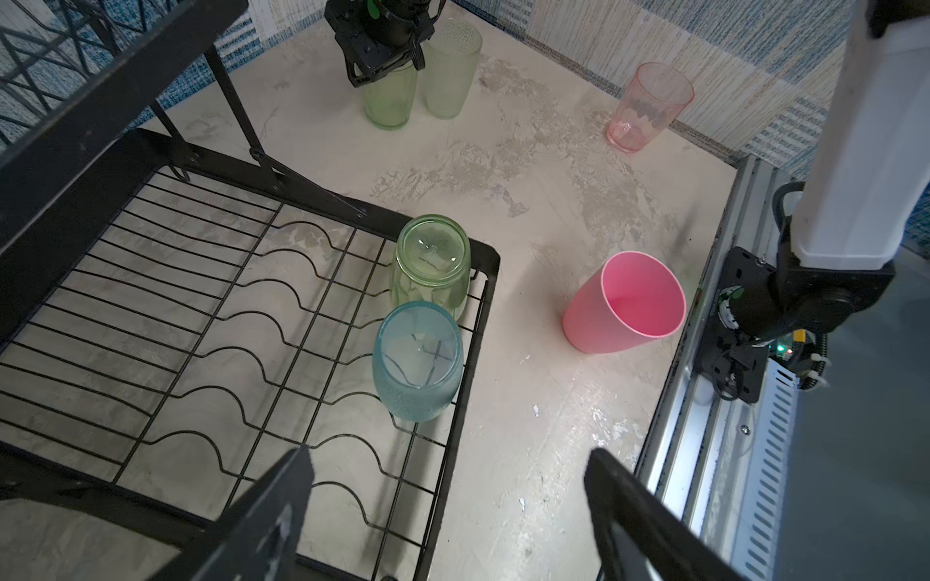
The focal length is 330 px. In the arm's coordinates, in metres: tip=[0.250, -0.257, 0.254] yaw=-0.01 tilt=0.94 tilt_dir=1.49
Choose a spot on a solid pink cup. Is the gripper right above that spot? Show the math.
Solid pink cup: at (627, 307)
Spot straight below the gripper: (419, 462)
Gap right in the picture ~ 0.220 m
Gap up in the picture ~ 0.136 m
Picture right, in the arm's axes = (cos(yaw), sin(yaw)) = (cos(-0.01), sin(-0.01)) = (1.000, -0.010)
Picture up, in the arm's axes = (-sin(yaw), cos(yaw)) = (0.010, 1.000)
Move = gap right * picture right + gap up * picture up = 0.220 * (1.000, -0.010) + 0.136 * (0.010, 1.000) = (0.221, 0.134) m
Goal = tip + move = (0.250, -0.257) + (0.221, 0.134) = (0.471, -0.123) m
Distance to move = sqrt(0.221**2 + 0.134**2) = 0.258 m
Lined up (within 0.02 m)? 0.258 >= 0.02, so no
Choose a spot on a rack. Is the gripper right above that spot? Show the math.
Rack: at (195, 307)
Spot straight below the gripper: (419, 462)
Gap right in the picture ~ -0.227 m
Gap up in the picture ~ 0.131 m
Picture right, in the arm's axes = (cos(yaw), sin(yaw)) = (cos(-0.01), sin(-0.01)) = (1.000, -0.010)
Picture up, in the arm's axes = (-sin(yaw), cos(yaw)) = (0.010, 1.000)
Move = gap right * picture right + gap up * picture up = -0.227 * (1.000, -0.010) + 0.131 * (0.010, 1.000) = (-0.226, 0.133) m
Goal = tip + move = (0.250, -0.257) + (-0.226, 0.133) = (0.024, -0.124) m
Distance to move = sqrt((-0.226)**2 + 0.133**2) = 0.262 m
Lined up (within 0.02 m)? 0.262 >= 0.02, so no
